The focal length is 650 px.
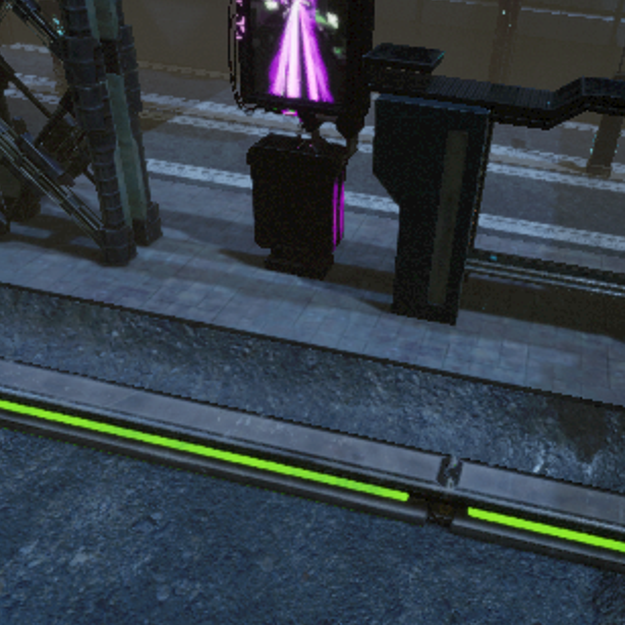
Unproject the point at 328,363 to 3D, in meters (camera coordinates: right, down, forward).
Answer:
(0.29, 0.81, 10.15)

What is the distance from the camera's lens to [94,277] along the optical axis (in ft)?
38.8

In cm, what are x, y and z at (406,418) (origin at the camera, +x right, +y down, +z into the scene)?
(145, 162, 971)

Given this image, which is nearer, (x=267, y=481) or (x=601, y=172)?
(x=267, y=481)

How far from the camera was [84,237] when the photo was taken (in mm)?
13140

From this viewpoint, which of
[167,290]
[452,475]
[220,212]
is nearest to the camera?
[452,475]

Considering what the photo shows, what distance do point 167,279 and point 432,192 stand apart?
16.2ft

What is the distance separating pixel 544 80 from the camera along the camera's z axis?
20.7 metres

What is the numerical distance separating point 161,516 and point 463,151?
6.48m

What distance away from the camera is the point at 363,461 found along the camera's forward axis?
852 centimetres

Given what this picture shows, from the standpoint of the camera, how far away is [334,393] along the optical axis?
33.0ft

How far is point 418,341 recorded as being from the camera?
33.7ft

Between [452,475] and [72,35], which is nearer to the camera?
[452,475]

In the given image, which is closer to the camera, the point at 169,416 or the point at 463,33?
the point at 169,416

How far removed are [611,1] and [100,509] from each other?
1921 cm

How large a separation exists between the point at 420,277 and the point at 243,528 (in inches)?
185

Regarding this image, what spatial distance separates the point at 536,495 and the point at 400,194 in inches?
188

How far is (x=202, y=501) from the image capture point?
29.3ft

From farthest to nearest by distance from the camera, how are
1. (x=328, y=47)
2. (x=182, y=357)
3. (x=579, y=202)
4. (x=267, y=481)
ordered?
(x=579, y=202)
(x=182, y=357)
(x=328, y=47)
(x=267, y=481)

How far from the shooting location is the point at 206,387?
1052 centimetres

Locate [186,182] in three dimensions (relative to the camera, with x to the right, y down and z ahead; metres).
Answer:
(-2.77, -2.91, 15.59)

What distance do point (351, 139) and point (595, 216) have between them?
7141 mm

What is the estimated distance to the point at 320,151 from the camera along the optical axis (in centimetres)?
1083
